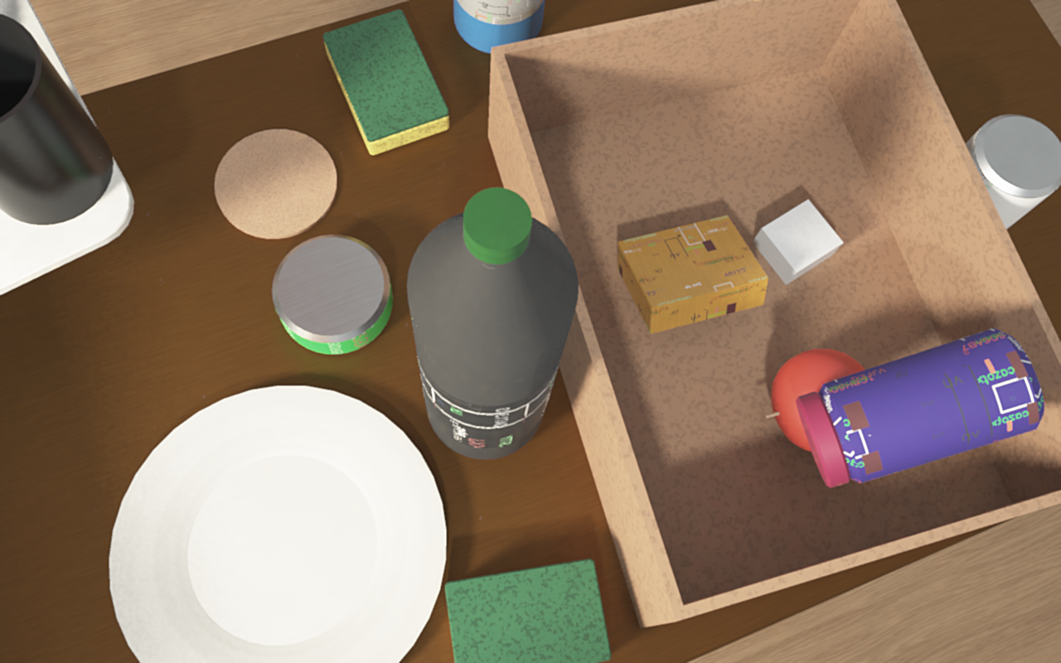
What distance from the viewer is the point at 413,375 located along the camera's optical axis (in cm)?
71.2

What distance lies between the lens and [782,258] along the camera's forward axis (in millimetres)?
734

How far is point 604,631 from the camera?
623mm

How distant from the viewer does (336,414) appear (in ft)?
2.247

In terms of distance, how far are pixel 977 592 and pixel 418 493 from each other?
0.963 m

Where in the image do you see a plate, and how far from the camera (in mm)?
[278, 536], 664 mm

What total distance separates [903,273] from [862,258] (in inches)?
1.36

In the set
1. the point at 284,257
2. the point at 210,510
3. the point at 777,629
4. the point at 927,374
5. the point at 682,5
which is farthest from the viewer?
the point at 777,629

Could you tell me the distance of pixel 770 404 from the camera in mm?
718

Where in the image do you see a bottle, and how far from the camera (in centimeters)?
(490, 322), 45.4 centimeters

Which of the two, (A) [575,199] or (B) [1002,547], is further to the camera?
(B) [1002,547]

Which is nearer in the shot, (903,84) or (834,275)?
(903,84)

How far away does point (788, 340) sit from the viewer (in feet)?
2.414

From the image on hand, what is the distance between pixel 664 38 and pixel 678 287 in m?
0.186

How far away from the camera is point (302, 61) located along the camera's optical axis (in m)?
0.793

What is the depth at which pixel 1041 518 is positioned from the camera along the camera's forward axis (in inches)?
52.71

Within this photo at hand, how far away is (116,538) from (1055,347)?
0.635m

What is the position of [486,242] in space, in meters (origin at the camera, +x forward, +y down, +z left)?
(0.411, -0.038, 0.019)

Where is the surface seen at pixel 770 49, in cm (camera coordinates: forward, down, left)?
(76.5, -22.6, -19.2)
